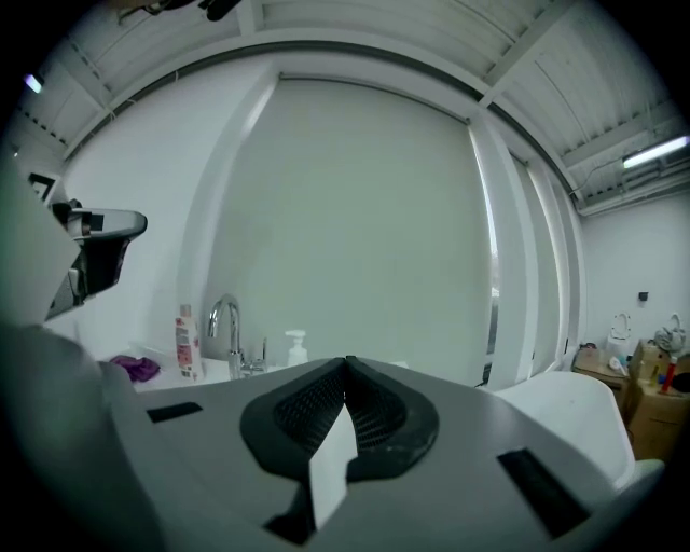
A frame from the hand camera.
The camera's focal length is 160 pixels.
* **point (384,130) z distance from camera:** 28.2 in
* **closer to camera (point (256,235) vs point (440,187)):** Point (256,235)
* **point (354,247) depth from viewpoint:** 24.7 in
